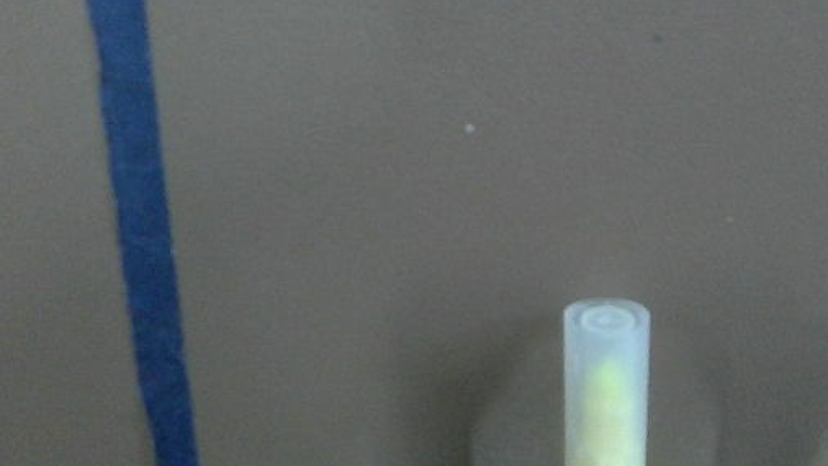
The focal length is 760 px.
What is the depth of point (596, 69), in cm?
13.3
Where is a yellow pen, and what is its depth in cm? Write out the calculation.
Location: (606, 450)
Opposite edges: (565, 427), (647, 427)
Span in pixels = 647 - 565 = 82 px
Real span: about 1.6 cm
Distance from the camera = focal length * real span / span in pixels = 760 * 1.6 / 82 = 14.8 cm
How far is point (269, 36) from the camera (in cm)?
13.1
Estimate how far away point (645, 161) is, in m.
0.14
